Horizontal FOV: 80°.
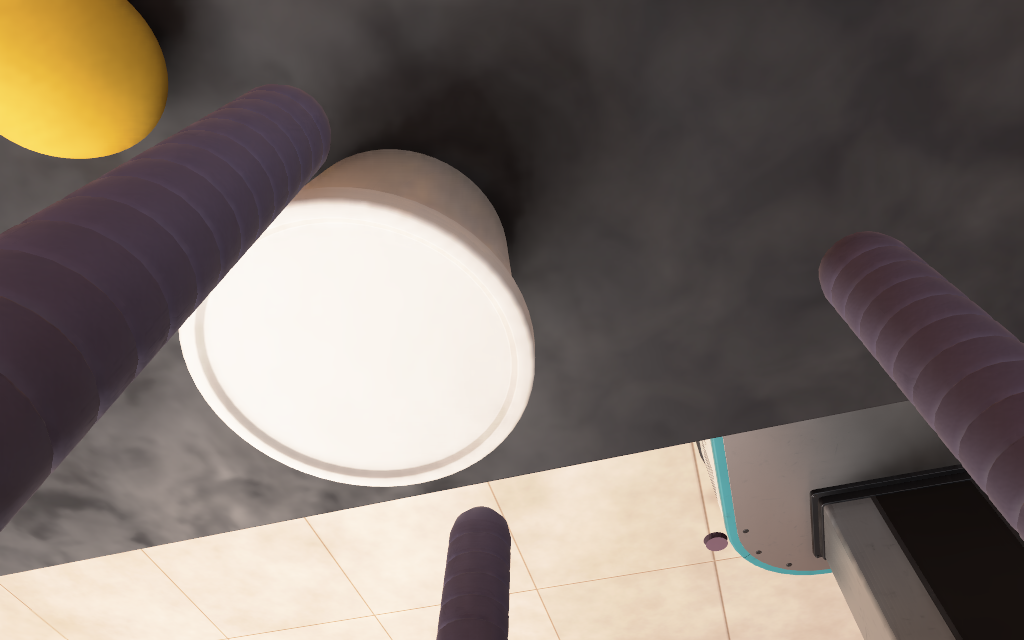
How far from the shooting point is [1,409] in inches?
1.65

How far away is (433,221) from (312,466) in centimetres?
9.9

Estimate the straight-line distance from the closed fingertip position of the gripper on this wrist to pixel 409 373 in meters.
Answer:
0.059

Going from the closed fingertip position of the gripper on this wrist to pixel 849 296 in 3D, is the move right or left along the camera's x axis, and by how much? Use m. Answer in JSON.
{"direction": "right", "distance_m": 0.055}

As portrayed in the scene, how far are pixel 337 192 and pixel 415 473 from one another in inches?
3.86

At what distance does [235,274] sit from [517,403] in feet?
0.290

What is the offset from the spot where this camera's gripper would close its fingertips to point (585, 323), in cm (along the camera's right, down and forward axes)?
(2.4, 0.0, 11.9)

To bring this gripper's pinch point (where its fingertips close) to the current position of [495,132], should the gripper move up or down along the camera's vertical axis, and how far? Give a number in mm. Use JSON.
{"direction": "up", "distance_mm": 68}

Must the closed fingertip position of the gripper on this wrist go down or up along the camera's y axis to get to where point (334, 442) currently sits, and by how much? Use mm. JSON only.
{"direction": "down", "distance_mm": 39}

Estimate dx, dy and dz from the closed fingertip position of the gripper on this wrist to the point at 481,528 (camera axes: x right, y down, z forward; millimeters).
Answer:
(-15, 54, 20)

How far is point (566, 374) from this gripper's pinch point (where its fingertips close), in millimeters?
138

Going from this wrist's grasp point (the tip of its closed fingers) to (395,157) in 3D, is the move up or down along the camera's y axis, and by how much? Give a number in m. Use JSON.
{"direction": "up", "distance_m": 0.057}

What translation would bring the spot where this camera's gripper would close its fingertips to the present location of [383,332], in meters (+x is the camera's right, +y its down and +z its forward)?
(-0.044, 0.002, 0.035)

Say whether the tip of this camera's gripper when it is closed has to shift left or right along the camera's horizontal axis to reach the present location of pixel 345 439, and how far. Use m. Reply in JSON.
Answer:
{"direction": "left", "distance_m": 0.061}

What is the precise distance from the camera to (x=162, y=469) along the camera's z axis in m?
0.314

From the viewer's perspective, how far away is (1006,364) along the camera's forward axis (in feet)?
0.273

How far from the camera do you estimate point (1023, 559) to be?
0.689m

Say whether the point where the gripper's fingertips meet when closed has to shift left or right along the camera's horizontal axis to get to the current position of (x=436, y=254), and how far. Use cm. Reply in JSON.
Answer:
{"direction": "left", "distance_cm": 2.7}

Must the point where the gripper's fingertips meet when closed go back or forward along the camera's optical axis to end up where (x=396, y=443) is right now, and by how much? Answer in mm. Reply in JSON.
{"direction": "forward", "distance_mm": 59}

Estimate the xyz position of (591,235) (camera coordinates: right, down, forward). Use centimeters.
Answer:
(3.1, -3.3, 23.8)
